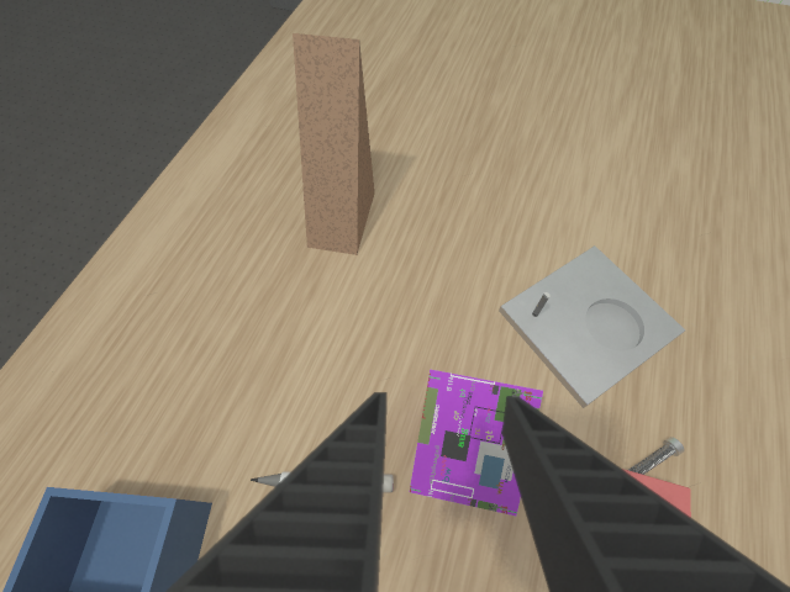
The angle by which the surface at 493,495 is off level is 36°.
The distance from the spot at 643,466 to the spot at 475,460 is 0.118 m.
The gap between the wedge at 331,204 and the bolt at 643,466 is 0.273 m.
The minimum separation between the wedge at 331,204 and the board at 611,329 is 0.138 m.
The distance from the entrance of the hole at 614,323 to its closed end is 0.008 m.
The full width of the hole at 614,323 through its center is 0.046 m.
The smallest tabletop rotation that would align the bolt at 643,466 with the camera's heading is 64°.
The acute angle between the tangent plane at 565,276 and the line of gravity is 90°.
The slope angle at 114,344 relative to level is 0°.
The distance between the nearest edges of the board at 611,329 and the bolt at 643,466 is 0.048 m.
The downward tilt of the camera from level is 62°.
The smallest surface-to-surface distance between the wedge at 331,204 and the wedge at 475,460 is 0.142 m.
